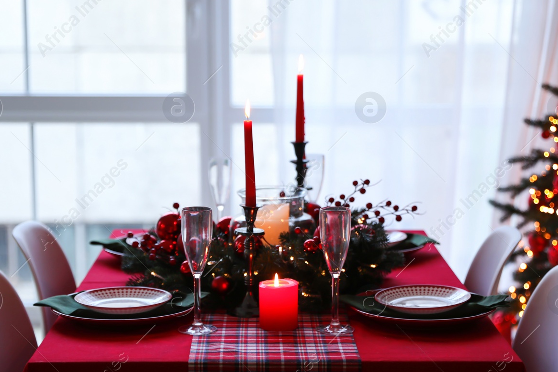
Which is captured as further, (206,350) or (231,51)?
(231,51)

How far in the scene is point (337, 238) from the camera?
3.95ft

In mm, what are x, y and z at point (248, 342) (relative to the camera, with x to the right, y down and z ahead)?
(-56, 283, 1176)

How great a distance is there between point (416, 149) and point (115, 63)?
1.43 metres

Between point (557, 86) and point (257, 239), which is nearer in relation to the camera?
point (257, 239)

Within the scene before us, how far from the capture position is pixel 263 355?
3.64 ft

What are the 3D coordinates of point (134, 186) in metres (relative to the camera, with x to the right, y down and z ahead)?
(-0.69, 0.00, 3.10)

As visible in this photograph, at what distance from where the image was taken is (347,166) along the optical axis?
2.96 m

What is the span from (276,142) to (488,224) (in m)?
1.05

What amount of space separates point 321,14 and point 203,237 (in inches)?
73.8

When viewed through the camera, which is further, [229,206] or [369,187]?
[369,187]

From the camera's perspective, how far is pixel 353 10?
286 cm

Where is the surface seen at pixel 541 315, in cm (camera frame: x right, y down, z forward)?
(58, 29, 144)

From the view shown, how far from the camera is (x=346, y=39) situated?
2.88 meters

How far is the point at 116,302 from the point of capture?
53.4 inches

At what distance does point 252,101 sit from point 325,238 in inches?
74.7

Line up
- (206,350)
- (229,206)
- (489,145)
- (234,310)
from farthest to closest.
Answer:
(489,145), (229,206), (234,310), (206,350)

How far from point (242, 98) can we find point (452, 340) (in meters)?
2.03

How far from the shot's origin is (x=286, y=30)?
2856mm

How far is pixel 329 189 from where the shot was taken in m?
2.96

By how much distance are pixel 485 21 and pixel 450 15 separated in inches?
6.1

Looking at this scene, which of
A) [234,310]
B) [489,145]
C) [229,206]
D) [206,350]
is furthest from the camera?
[489,145]

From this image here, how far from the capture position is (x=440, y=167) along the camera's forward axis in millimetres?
2979
